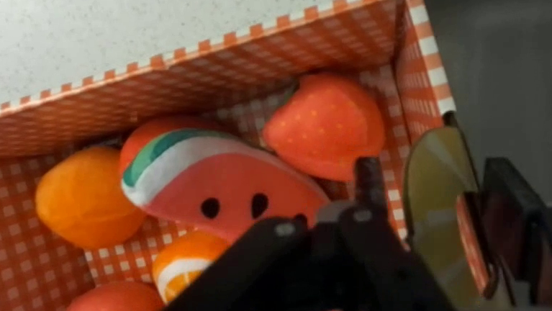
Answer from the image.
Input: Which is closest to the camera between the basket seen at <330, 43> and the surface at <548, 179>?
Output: basket seen at <330, 43>
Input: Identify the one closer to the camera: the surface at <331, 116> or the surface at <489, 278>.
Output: surface at <489, 278>
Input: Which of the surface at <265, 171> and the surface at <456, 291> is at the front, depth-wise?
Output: surface at <456, 291>
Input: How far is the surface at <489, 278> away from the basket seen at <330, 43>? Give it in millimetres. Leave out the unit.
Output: 103
